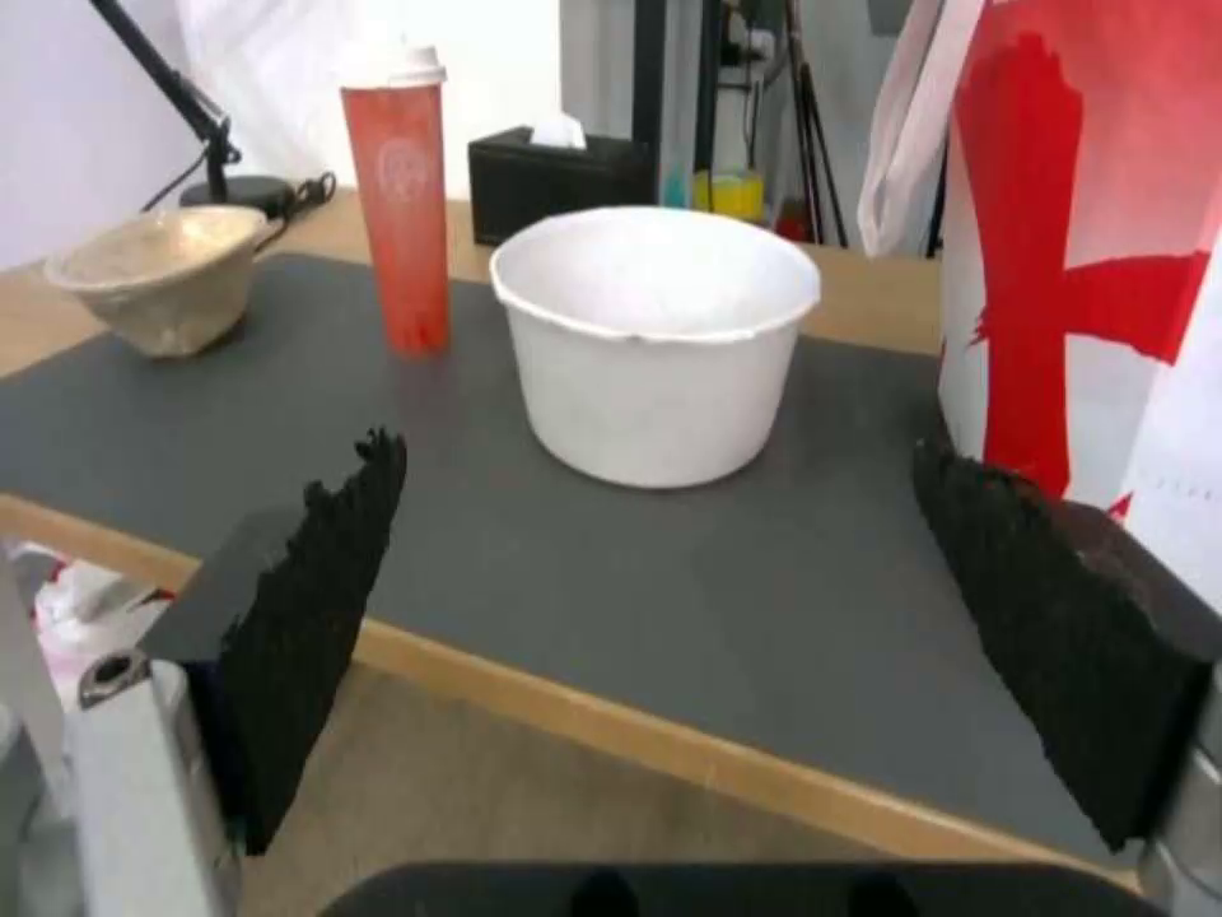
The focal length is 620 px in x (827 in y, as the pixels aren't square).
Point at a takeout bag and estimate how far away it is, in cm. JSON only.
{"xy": [1094, 254], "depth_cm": 24.1}
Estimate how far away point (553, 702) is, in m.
0.312
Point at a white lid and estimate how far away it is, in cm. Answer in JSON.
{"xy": [402, 68], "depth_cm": 46.1}
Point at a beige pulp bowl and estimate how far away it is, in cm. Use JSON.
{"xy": [158, 277], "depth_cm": 47.6}
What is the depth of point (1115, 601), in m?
0.078
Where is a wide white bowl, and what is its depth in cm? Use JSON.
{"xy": [656, 338], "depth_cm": 35.0}
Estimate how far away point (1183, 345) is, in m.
0.223
